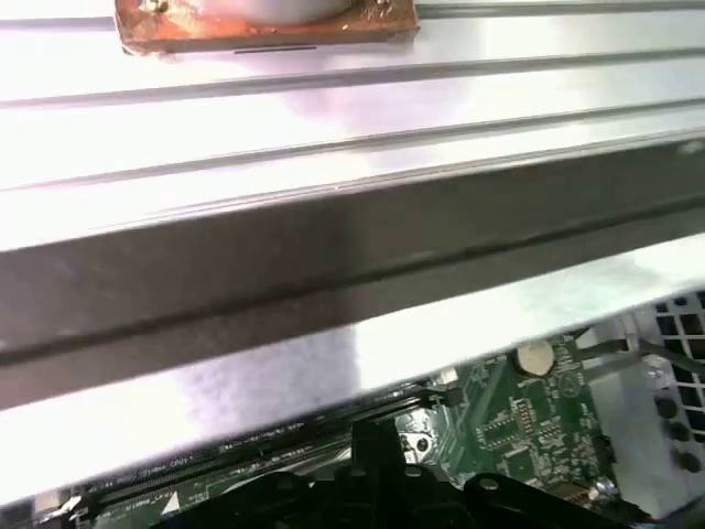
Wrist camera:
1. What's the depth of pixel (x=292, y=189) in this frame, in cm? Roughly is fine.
around 22 centimetres
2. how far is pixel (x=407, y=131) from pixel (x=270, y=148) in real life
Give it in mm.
around 77 millimetres
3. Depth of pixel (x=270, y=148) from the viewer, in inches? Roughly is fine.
around 9 inches
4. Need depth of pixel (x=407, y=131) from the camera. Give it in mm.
around 244 millimetres
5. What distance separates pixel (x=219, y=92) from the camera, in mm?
around 219 millimetres
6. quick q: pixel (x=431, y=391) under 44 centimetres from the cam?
yes
